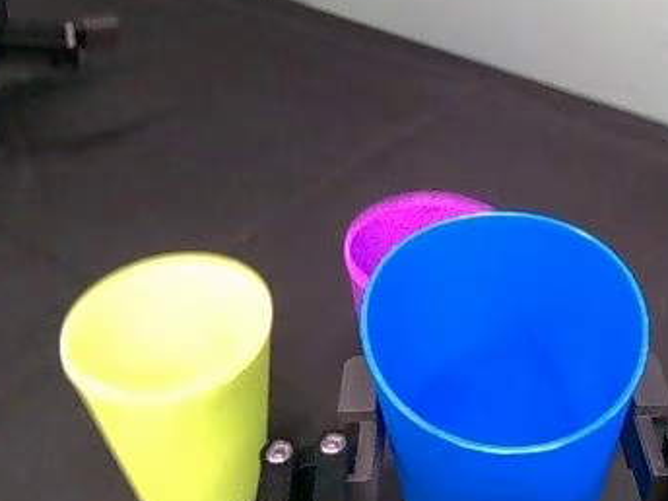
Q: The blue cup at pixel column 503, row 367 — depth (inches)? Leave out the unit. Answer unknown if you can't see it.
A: 7.8
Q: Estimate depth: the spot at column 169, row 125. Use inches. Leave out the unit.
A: 20.9
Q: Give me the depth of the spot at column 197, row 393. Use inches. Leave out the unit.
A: 9.0
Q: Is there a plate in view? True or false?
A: False.
